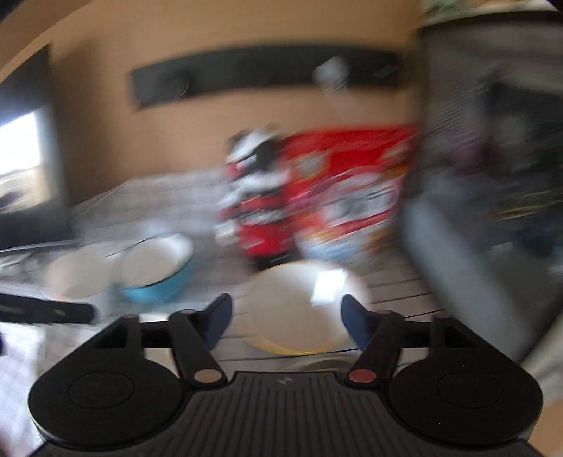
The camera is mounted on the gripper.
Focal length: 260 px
is the camera less than 70 cm away from the cream bowl @ <299, 309>
Write 1 for yes and 0 for no. 1
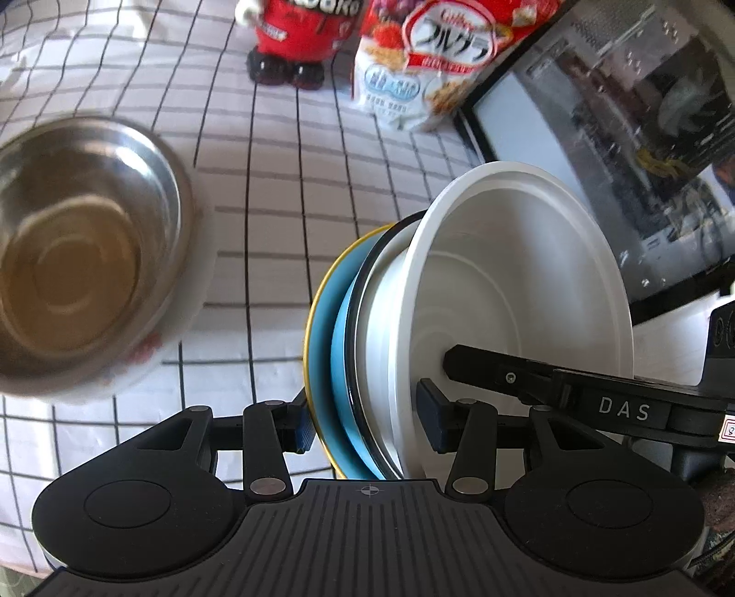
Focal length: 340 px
is the camera less than 30 cm away from the flower-patterned white bowl @ <175, 335>
Write 1 for yes and 0 for no. 1
